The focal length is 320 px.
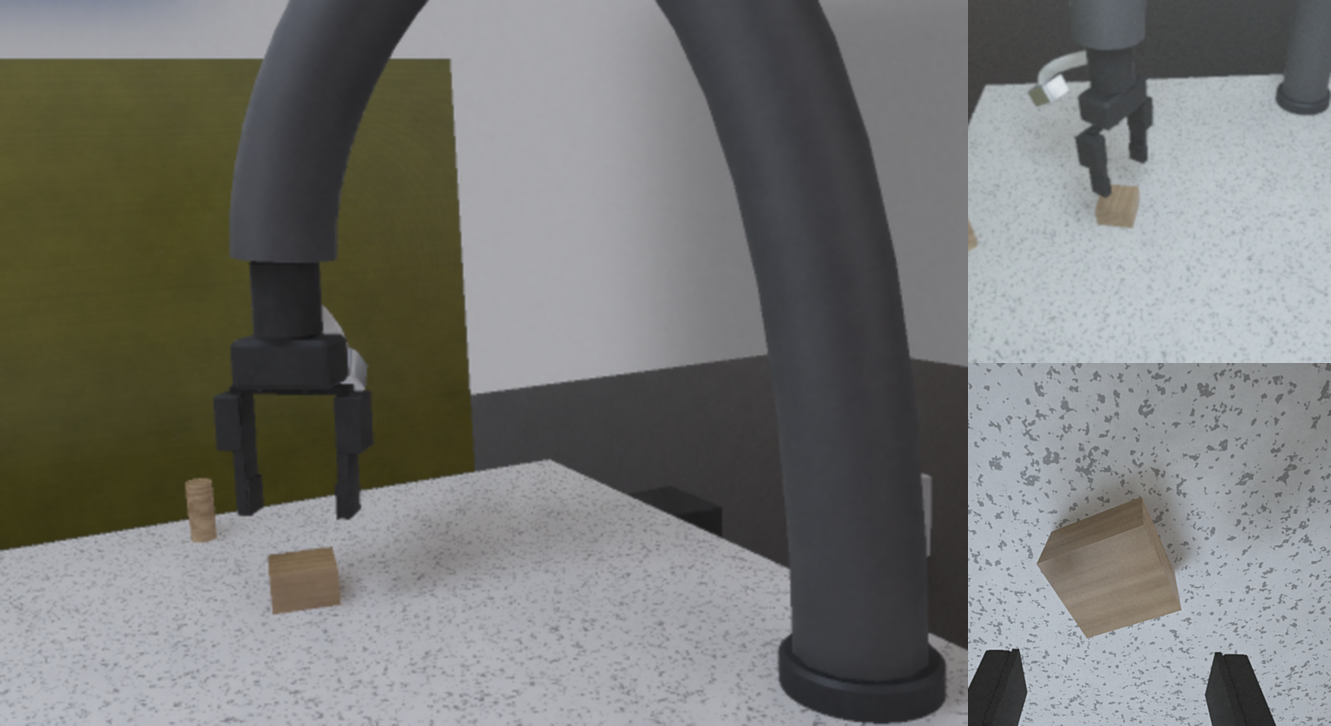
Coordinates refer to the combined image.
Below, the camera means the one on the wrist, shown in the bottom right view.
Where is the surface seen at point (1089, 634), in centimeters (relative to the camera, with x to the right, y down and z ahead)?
(-3.0, 4.4, 15.8)

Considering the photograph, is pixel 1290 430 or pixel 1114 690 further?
pixel 1114 690

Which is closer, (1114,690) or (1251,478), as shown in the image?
(1251,478)

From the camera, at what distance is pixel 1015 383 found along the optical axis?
0.413ft

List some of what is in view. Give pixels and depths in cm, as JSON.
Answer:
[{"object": "block", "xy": [1111, 570], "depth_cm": 13.8}]

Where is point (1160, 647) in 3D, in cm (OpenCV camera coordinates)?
(0.7, 6.5, 20.5)

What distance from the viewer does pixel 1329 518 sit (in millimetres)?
163

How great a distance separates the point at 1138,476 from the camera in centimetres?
14.8

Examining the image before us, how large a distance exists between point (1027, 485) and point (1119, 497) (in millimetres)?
43

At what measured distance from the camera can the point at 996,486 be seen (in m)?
0.147

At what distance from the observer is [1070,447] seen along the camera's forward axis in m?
0.140

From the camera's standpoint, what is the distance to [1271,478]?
0.152 m

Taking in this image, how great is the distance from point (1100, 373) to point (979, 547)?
10.4 centimetres

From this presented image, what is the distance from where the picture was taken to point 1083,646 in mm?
203

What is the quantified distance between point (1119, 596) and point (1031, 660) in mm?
104

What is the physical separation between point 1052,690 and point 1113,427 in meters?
0.183

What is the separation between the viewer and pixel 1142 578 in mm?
141
